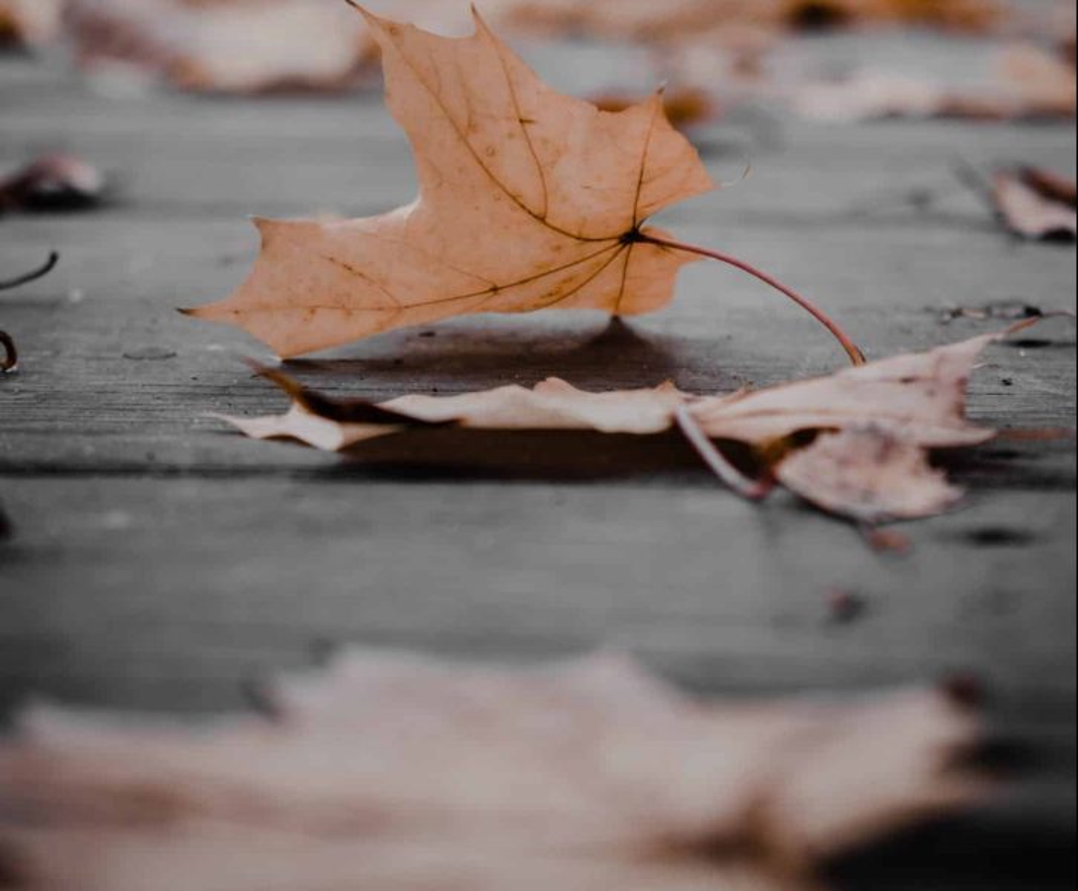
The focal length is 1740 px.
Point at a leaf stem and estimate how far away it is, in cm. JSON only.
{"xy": [768, 279], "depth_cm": 31.6}
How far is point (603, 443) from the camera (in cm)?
29.1
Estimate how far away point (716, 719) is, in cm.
22.6
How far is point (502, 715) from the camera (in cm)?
22.8
